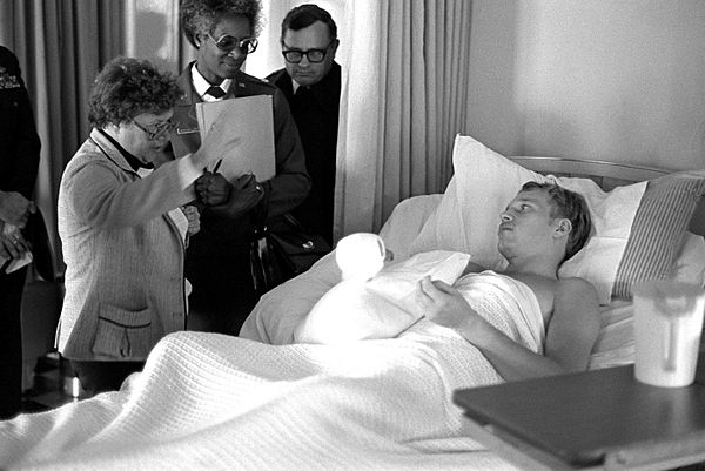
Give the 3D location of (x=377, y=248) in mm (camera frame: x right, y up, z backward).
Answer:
(61, -31, -2174)

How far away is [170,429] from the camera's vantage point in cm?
177

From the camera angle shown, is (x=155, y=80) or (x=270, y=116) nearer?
(x=155, y=80)

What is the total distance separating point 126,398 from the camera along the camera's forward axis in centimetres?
190

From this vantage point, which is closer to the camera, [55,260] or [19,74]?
[19,74]

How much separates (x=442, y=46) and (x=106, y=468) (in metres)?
2.21

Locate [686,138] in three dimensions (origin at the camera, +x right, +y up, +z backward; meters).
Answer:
(1.02, 0.30, -2.78)

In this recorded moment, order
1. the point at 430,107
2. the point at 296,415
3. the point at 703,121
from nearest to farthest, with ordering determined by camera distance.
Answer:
the point at 296,415
the point at 703,121
the point at 430,107

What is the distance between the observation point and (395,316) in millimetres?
2117

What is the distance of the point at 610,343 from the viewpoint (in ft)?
7.50

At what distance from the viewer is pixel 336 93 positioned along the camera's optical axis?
127 inches

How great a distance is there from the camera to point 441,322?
189cm

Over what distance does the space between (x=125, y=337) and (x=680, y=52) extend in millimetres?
1831

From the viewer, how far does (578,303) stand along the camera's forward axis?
86.8 inches

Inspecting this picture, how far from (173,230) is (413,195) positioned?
1.26 m

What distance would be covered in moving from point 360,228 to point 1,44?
1477 millimetres

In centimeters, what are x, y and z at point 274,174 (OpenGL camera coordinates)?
(-24, 19, -280)

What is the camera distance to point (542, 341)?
2.19 metres

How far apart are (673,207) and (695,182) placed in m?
0.11

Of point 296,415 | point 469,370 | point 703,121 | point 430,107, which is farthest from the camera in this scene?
point 430,107

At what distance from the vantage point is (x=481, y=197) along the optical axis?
2.80 m

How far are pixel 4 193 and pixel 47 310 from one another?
3.59ft

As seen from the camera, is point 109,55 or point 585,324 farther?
point 109,55
